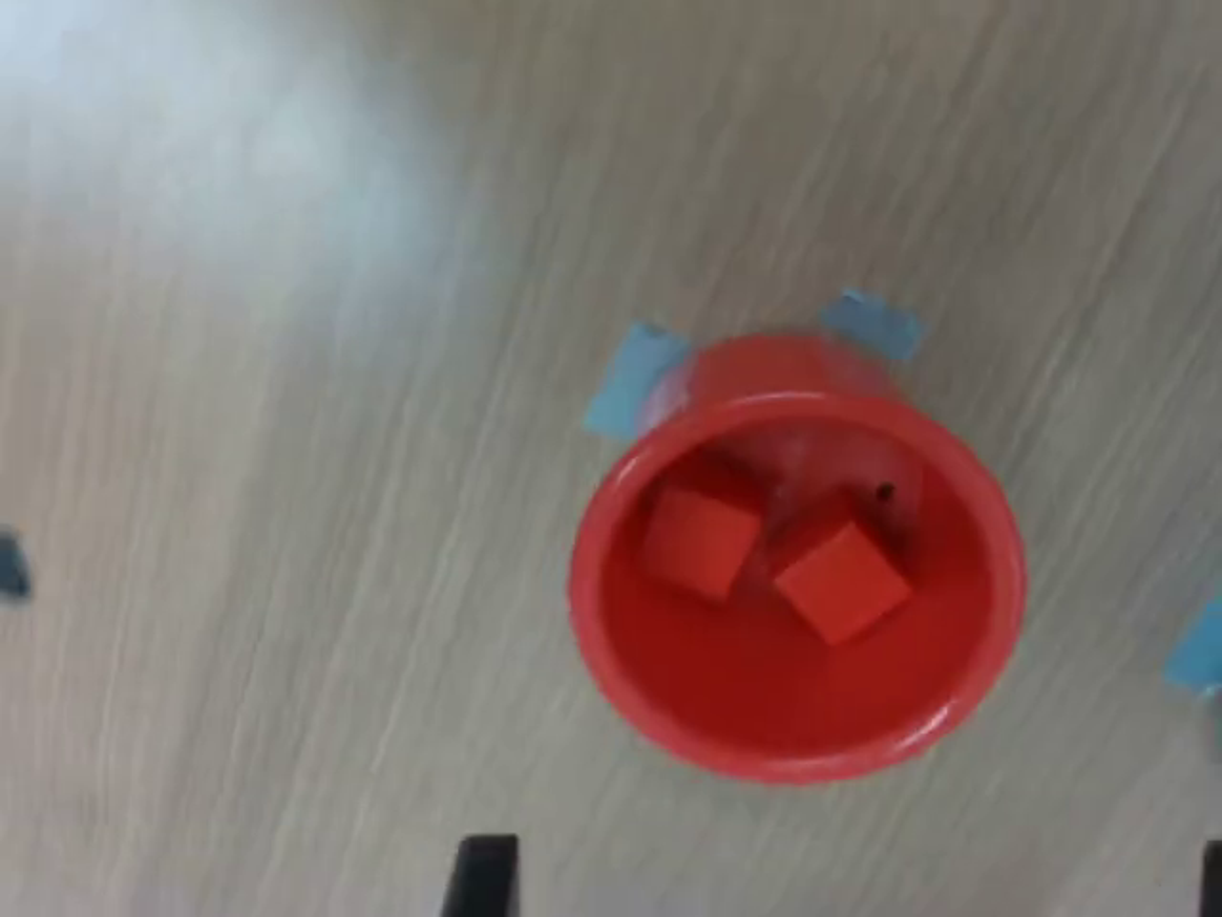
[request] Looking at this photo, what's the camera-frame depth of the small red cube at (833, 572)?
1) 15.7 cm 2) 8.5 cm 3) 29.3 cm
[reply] 3
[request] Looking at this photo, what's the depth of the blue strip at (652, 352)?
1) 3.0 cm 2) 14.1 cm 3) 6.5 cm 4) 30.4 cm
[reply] 4
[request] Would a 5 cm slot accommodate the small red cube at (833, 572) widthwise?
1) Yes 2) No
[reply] 1
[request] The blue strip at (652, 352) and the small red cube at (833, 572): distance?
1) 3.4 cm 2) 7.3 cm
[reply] 2
